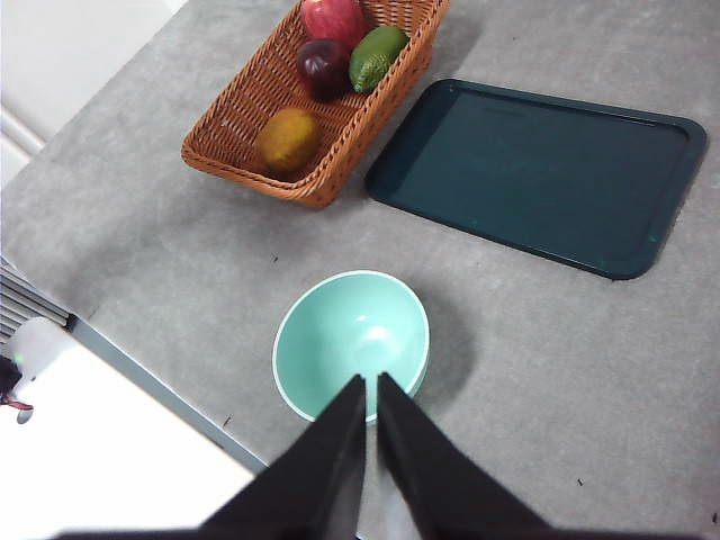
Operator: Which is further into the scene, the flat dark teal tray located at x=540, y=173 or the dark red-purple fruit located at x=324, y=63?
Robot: dark red-purple fruit
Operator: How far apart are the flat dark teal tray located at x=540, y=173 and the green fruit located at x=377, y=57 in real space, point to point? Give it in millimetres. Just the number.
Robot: 204
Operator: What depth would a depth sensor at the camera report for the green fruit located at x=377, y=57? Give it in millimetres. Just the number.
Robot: 516
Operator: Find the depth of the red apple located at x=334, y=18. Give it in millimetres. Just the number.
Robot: 551
